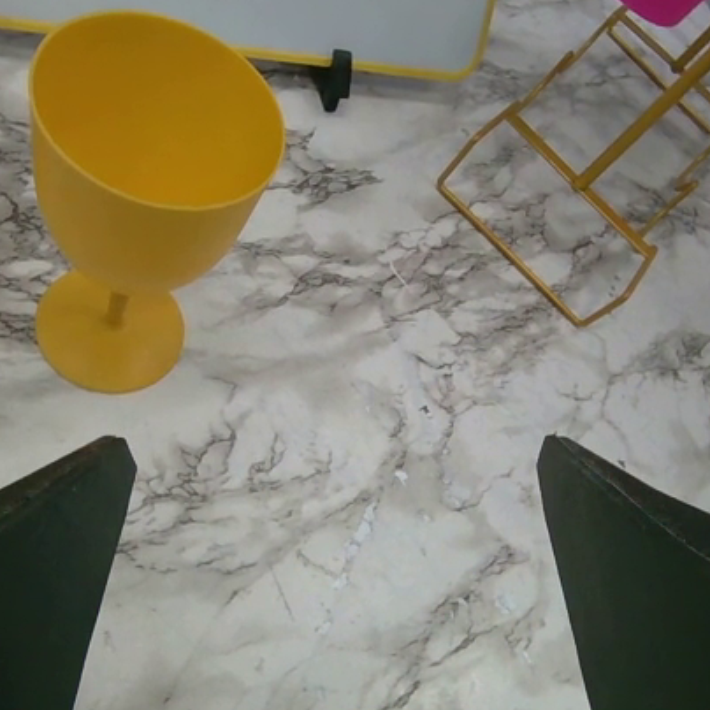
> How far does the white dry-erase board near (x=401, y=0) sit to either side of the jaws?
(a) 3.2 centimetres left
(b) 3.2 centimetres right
b
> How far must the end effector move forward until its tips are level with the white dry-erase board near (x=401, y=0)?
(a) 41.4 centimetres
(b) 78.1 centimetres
a
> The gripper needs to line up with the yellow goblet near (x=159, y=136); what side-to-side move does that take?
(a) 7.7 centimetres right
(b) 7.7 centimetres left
b
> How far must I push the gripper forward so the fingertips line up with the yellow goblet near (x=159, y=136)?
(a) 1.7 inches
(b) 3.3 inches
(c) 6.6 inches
c
